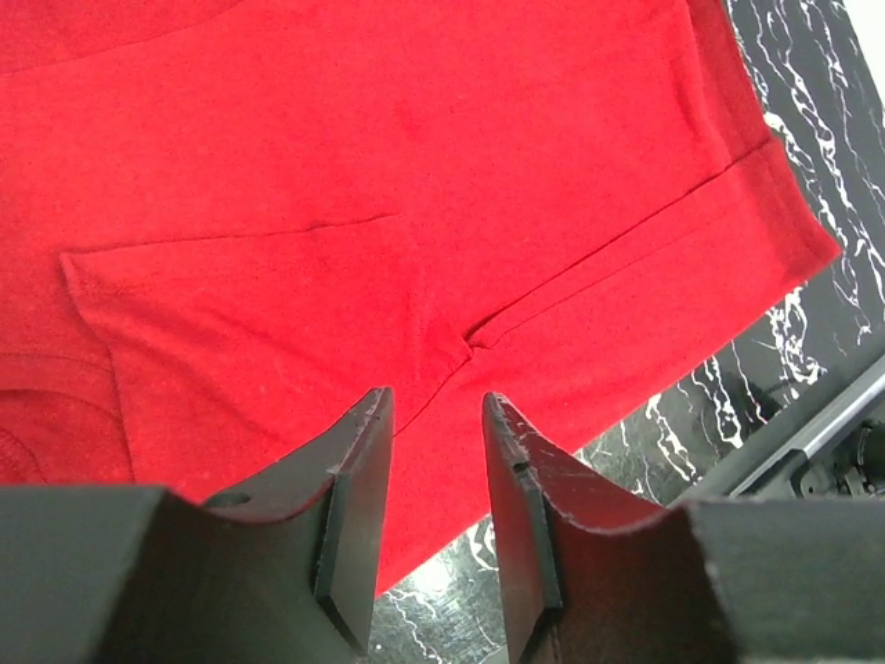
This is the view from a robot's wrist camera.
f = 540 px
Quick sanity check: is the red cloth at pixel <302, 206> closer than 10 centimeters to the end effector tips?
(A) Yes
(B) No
(B) No
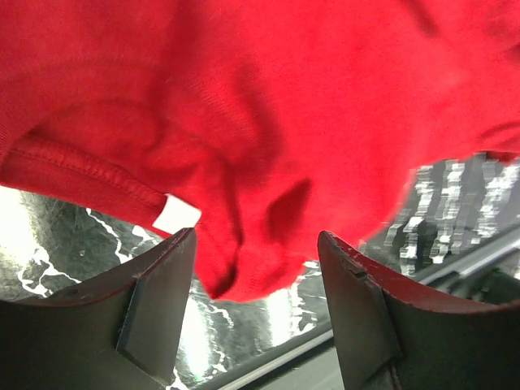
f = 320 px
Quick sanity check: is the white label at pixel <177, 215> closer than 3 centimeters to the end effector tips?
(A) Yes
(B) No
(B) No
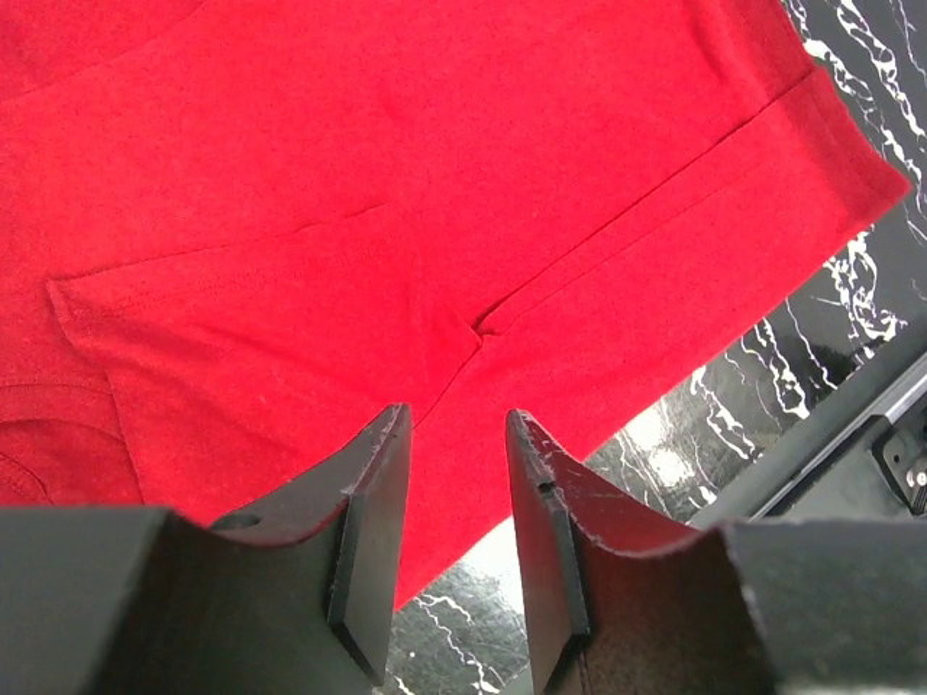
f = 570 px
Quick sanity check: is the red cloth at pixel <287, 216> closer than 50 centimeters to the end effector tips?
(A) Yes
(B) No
(A) Yes
